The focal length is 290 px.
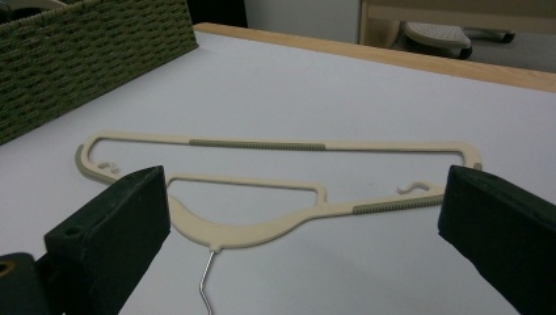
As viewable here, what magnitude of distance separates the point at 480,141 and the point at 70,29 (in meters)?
0.50

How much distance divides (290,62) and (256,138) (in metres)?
0.19

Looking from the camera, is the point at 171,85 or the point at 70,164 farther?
the point at 171,85

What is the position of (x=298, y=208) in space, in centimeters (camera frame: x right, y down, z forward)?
(1.7, 4.2, 23.5)

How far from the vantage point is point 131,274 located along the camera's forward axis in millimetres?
73

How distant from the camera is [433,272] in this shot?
0.601 feet

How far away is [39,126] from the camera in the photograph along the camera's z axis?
381 mm

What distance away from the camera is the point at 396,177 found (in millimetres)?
246

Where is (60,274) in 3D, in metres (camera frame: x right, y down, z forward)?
(-0.045, 0.025, 0.059)

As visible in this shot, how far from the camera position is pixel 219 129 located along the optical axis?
0.33m

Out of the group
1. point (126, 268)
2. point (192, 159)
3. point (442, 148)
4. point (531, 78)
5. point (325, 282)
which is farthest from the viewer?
point (531, 78)

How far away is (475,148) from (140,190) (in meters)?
0.28

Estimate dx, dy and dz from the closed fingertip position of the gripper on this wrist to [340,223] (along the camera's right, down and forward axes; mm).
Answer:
(39, 45, 107)

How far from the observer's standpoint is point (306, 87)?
377 millimetres

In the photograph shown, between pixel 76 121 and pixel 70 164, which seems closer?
pixel 70 164

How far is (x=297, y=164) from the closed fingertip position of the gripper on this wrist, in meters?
0.16

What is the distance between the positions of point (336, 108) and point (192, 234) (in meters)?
0.21

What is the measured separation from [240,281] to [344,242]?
78mm

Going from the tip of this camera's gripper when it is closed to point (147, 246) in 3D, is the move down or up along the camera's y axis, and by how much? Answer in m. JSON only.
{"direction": "down", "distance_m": 0.018}

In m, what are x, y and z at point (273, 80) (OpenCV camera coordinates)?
(-0.006, -0.108, 0.403)

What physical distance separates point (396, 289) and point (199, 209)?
162mm

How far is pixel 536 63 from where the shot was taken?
1.48 m

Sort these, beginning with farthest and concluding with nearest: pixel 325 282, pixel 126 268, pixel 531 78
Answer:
pixel 531 78
pixel 325 282
pixel 126 268

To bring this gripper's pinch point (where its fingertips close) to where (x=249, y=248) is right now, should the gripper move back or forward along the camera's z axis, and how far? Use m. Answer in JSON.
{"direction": "forward", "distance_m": 0.100}

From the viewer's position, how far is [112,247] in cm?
6.6

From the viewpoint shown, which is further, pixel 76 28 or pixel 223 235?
pixel 76 28

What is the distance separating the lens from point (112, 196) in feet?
0.24
